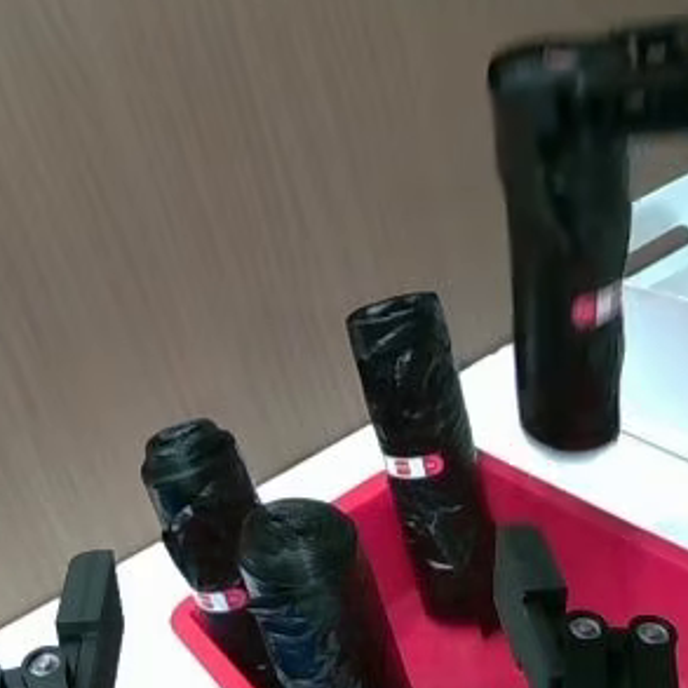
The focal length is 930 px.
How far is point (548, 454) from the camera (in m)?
0.58
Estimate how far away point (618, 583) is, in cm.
40.4
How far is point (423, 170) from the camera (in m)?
0.65
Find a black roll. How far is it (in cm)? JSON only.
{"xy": [315, 595], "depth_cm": 29.0}
